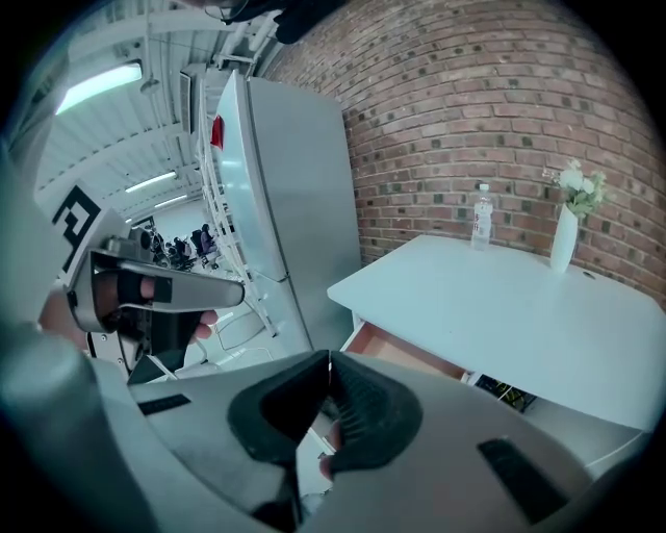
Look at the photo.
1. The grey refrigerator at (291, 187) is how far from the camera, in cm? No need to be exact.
55
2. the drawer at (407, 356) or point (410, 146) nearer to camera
drawer at (407, 356)
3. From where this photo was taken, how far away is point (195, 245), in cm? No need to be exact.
346
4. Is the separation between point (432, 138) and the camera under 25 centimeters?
no
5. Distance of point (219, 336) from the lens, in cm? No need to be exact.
124
